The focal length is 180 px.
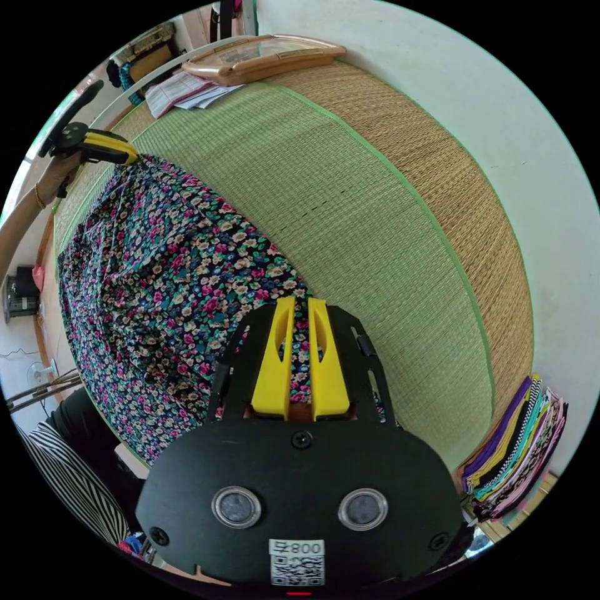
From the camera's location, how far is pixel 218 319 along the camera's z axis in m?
0.25

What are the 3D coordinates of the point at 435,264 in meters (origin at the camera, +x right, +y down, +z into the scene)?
(0.245, -0.077, 0.258)

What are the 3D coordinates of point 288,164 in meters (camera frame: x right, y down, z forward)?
(-0.022, -0.244, 0.244)

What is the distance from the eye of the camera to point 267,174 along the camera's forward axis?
0.805 feet

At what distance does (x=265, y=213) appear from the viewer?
0.25 m

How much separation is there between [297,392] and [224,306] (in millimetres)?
172

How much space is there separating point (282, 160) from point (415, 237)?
0.27 meters

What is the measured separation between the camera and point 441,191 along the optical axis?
249mm

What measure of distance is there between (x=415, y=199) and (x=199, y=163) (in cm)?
42.0

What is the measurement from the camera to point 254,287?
252 millimetres

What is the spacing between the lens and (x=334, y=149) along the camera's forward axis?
242mm

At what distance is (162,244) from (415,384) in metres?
0.52

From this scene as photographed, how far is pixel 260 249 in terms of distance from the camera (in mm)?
246

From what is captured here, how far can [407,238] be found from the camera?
0.25m

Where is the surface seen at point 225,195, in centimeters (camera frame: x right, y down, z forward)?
(-12.7, -18.8, 24.6)

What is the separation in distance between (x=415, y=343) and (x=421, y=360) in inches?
1.58

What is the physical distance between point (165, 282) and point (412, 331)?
0.43 m

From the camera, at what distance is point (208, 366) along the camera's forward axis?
0.835ft
